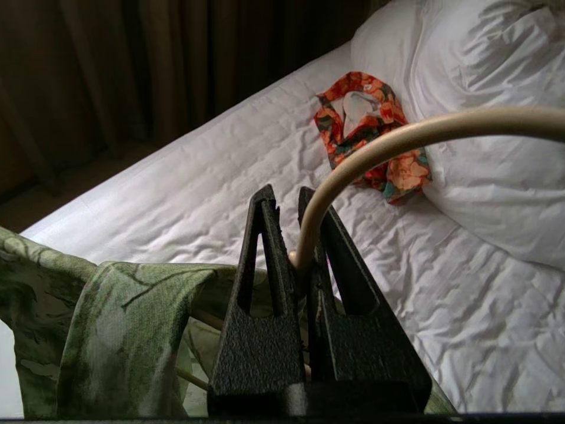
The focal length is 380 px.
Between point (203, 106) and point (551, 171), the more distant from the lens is point (203, 106).
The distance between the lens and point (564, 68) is 32.7 in.
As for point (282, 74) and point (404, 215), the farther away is point (282, 74).
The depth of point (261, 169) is 39.4 in.
